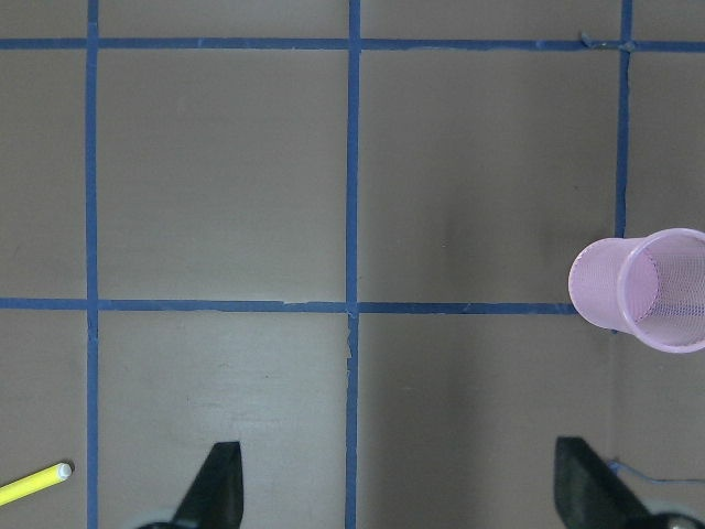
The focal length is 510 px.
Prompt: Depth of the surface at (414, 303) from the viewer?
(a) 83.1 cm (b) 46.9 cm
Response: (b) 46.9 cm

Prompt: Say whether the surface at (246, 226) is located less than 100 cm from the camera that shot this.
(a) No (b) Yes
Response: (b) Yes

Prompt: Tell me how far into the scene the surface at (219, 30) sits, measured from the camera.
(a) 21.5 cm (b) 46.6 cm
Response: (b) 46.6 cm

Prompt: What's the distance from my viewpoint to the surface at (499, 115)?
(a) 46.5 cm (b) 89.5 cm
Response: (a) 46.5 cm

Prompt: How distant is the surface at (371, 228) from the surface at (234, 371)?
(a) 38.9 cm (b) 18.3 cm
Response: (b) 18.3 cm

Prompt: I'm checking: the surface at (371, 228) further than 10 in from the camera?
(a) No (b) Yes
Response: (b) Yes

